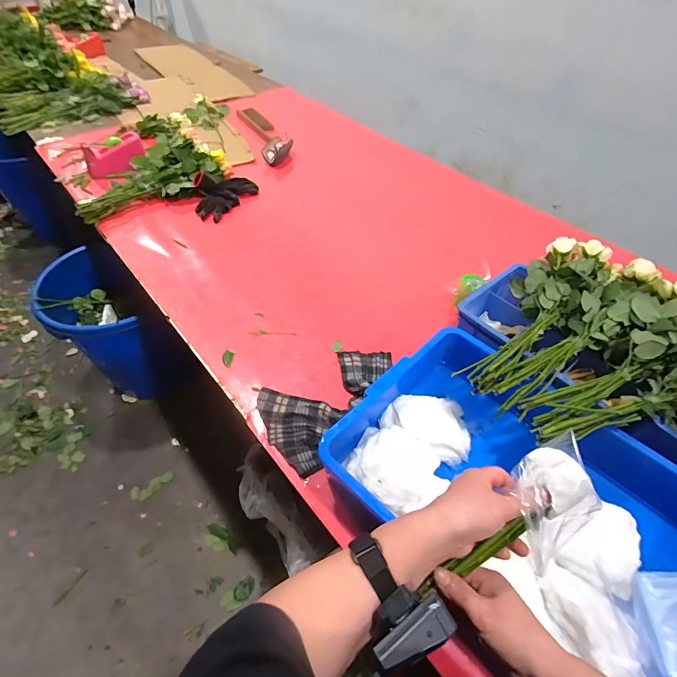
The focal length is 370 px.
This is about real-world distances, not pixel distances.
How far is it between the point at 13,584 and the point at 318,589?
1.540m

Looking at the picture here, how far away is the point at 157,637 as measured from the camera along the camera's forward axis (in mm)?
1158

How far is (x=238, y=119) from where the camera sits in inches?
68.81

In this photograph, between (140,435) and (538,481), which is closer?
(538,481)

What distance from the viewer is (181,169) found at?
129.7 cm

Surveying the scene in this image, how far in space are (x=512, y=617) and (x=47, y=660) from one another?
1428 millimetres

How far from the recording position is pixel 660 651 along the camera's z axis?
0.522 metres

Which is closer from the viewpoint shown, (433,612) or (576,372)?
(433,612)

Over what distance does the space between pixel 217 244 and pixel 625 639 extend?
1.234 meters

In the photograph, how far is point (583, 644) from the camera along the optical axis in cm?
48.3

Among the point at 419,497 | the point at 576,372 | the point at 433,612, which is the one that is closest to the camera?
the point at 433,612

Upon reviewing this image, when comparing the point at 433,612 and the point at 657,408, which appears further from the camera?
the point at 657,408

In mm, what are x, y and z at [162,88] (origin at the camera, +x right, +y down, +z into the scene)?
(-925, -1309, 1943)

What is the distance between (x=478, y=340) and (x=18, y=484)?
1.747 metres

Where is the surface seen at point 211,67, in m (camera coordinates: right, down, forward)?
(-0.717, -1.532, 2.097)

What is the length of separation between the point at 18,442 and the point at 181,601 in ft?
3.139

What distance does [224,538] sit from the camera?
131.9 centimetres

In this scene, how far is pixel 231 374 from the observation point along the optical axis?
0.833m

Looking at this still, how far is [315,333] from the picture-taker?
0.941 meters

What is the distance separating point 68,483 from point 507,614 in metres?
1.614

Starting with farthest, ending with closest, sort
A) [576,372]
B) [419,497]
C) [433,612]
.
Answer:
[576,372]
[419,497]
[433,612]

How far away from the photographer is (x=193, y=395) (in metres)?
1.618

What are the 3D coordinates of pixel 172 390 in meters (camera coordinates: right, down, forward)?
(-0.726, 0.229, 1.622)
